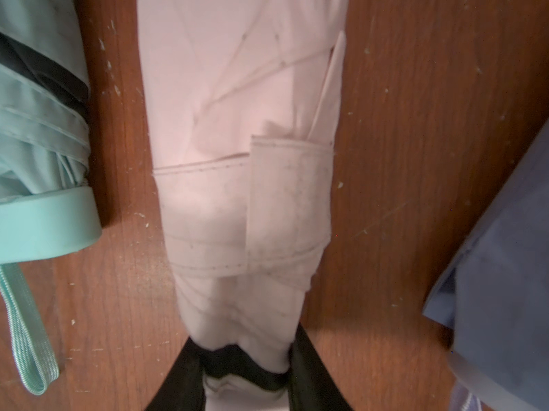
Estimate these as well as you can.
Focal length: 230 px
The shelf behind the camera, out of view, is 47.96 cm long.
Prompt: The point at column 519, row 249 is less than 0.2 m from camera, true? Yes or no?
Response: Yes.

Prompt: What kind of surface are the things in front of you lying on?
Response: Reddish-brown wood

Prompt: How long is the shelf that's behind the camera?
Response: The shelf is 47.96 cm long.

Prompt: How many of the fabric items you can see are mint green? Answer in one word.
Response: One

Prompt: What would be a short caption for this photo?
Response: Gripper over folded umbrellas

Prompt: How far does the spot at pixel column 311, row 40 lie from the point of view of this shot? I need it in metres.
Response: 0.061 m.

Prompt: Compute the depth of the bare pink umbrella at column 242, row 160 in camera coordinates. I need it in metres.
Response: 0.060 m.

